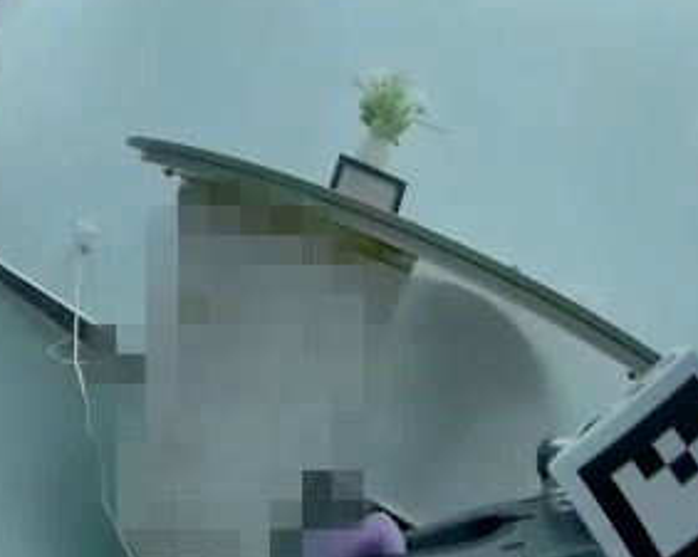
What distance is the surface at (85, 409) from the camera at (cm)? Estimated at 90.1 centimeters.
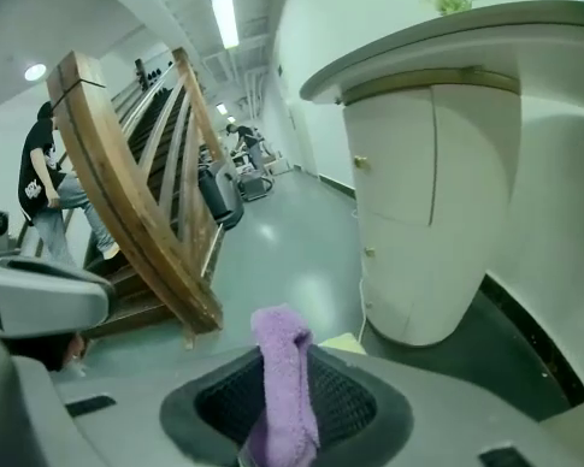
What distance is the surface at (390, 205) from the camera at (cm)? Estimated at 33.0 centimeters.
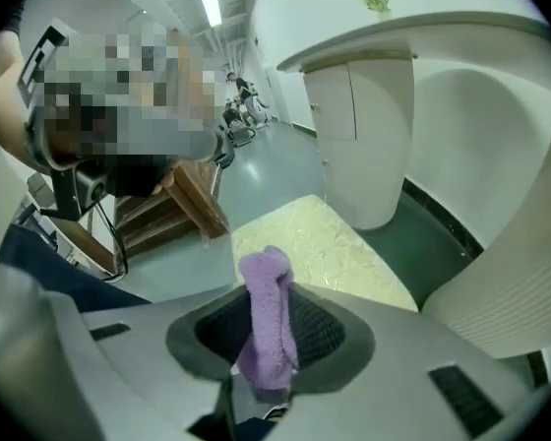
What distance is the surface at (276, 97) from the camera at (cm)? Estimated at 245.4 centimeters.
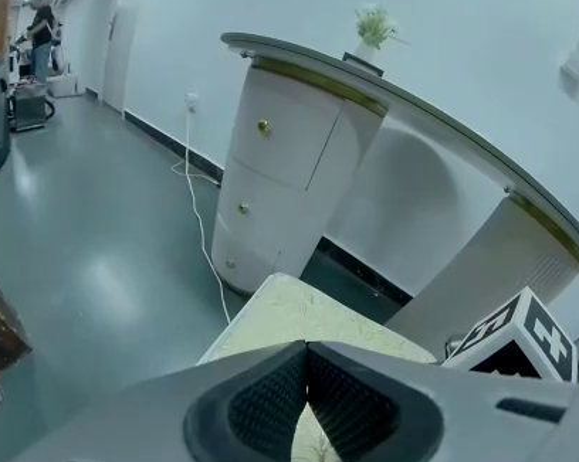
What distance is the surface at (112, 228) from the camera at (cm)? Estimated at 80.9 centimeters.
